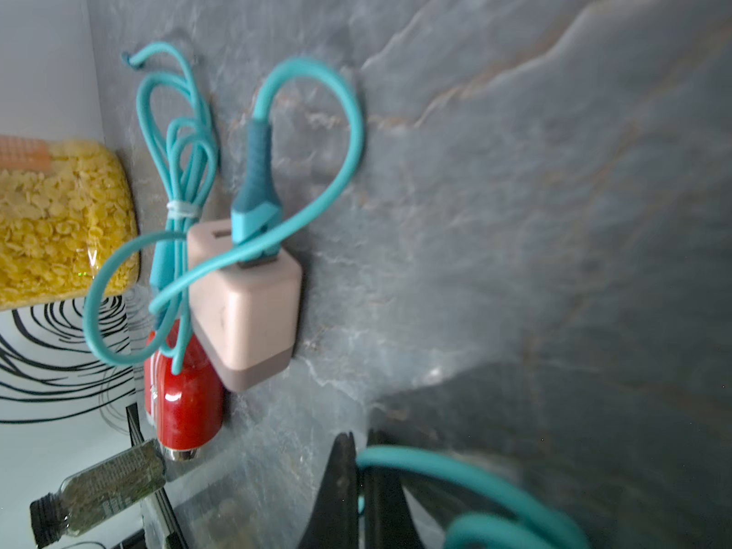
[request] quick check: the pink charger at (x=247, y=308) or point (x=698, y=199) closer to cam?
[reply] point (x=698, y=199)
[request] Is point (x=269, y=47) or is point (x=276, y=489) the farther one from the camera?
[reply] point (x=276, y=489)
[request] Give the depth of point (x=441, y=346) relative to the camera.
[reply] 7.7 centimetres
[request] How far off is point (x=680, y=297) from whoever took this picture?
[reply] 4.8 centimetres
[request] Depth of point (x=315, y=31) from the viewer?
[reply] 9.0 centimetres
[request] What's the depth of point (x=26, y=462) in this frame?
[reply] 41.4 centimetres
